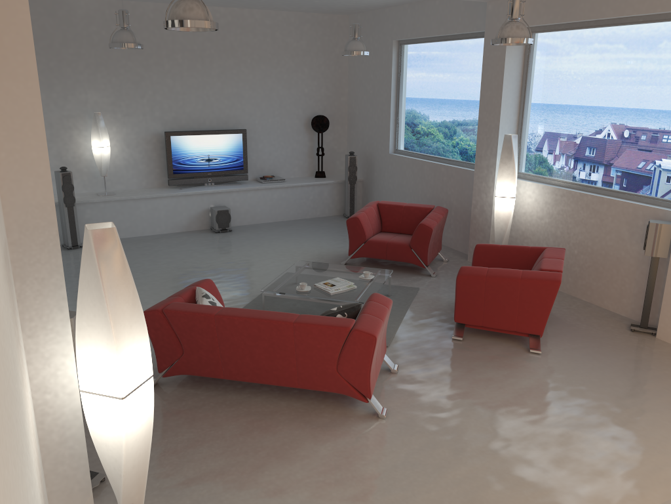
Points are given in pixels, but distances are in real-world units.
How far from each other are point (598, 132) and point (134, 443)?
569 centimetres

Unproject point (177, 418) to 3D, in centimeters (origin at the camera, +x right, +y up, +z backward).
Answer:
(-115, -121, -423)

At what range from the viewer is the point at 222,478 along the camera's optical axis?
3603mm

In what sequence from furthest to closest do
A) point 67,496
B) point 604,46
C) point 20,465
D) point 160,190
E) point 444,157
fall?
point 160,190
point 444,157
point 604,46
point 67,496
point 20,465

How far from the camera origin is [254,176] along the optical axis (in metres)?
10.4

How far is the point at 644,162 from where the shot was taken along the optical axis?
19.3ft

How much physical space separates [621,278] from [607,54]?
2352 mm

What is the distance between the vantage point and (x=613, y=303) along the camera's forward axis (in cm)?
626

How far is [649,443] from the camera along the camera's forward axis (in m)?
3.98

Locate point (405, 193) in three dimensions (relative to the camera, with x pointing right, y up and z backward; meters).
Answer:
(1.15, 0.95, -9.54)

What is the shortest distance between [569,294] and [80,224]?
6879 millimetres

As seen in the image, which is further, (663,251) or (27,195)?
(663,251)

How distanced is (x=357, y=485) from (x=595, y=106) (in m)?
4.88

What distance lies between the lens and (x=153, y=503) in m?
3.38

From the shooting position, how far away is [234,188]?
966cm

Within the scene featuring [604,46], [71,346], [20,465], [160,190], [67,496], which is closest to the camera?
[20,465]

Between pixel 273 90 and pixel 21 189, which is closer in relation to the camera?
pixel 21 189

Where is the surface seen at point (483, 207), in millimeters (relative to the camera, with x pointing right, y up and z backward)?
(1940, 587, -7597)

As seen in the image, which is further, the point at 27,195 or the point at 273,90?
the point at 273,90

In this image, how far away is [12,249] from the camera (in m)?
2.50

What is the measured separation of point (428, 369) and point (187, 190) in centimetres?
581

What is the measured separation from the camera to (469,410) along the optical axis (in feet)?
14.3

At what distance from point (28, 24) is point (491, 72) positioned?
5936 millimetres
